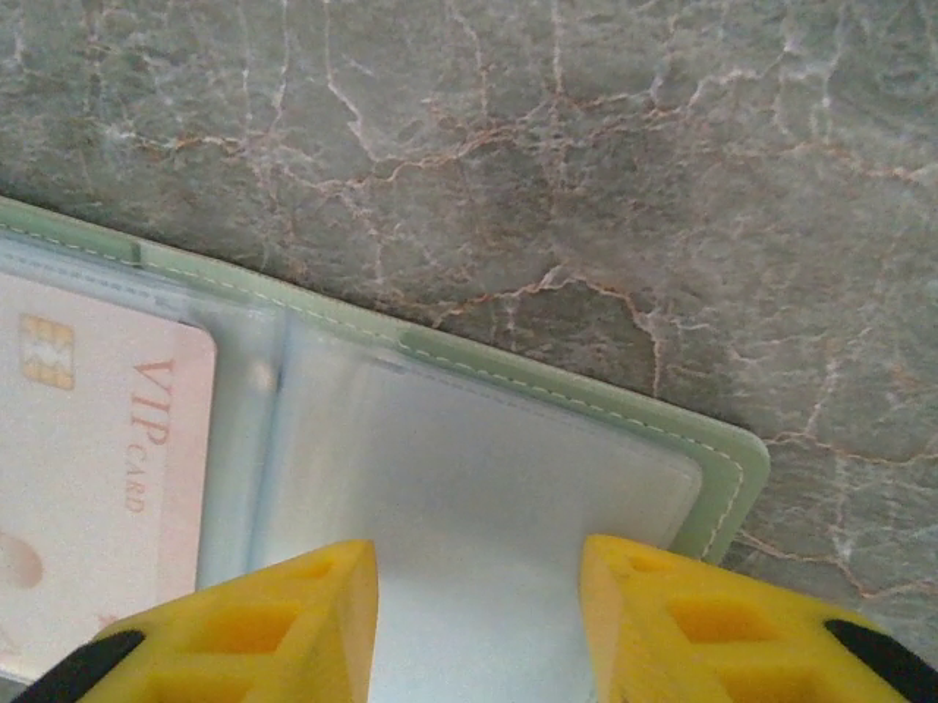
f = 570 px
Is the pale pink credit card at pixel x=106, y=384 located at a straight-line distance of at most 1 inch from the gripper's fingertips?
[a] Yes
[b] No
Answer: b
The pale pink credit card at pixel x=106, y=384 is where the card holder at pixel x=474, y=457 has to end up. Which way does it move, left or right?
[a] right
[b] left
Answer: b
